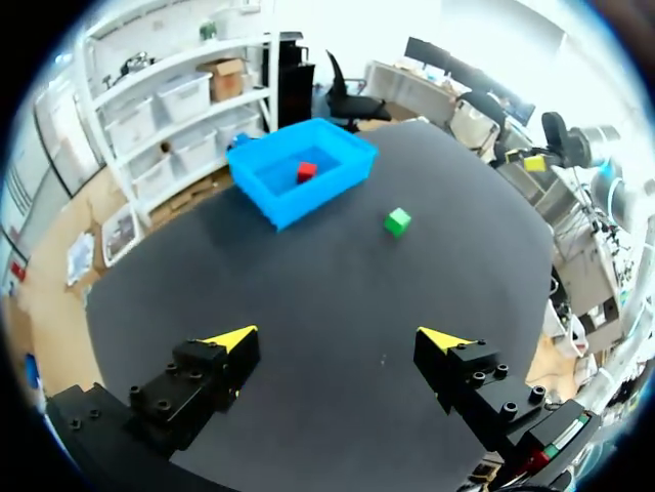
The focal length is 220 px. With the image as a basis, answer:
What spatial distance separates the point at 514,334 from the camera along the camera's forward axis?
287 millimetres

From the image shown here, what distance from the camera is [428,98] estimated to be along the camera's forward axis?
7.290ft

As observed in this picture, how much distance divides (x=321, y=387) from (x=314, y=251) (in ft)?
0.623

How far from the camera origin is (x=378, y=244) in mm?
344

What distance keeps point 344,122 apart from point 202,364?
2.114 meters

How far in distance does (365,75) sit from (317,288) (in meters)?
2.830

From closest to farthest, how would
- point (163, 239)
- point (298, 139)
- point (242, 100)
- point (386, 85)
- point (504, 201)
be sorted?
point (163, 239) < point (298, 139) < point (504, 201) < point (242, 100) < point (386, 85)

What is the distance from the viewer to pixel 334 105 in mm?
1267

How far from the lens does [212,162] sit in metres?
1.209

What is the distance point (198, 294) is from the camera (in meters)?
0.251

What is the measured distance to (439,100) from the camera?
2.135 metres

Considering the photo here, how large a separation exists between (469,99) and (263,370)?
220.8cm

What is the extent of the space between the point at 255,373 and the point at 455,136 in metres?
2.161

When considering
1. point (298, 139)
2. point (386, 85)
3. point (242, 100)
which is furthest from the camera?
point (386, 85)

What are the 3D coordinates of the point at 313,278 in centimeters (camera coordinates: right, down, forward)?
(-3.2, 3.8, 29.6)

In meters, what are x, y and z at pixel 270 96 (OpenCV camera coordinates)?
(-0.443, -1.031, 1.129)

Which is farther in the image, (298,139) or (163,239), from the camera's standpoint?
(298,139)

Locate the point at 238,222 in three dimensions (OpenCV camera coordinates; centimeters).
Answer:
(-16.0, -4.6, 32.6)

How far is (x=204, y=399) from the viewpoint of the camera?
4.9 centimetres

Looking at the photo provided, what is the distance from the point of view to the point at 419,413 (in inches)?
8.32

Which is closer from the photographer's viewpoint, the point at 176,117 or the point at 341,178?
the point at 341,178

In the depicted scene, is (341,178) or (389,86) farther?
(389,86)
